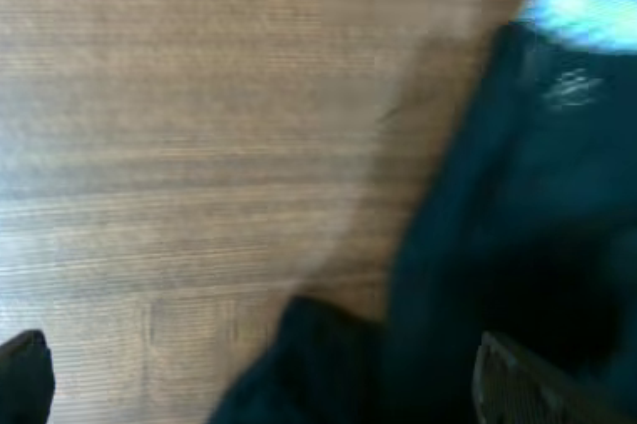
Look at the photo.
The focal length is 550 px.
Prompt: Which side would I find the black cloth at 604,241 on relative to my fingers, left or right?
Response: Right.

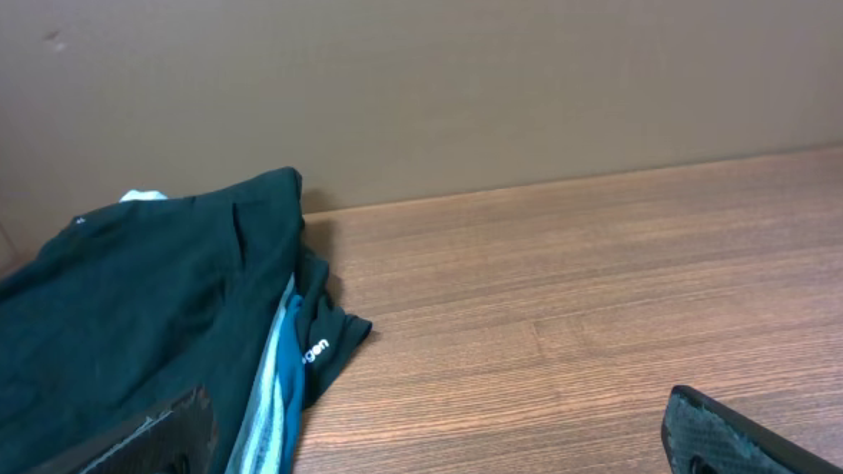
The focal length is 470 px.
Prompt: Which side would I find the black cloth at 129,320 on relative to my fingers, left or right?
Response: Left.

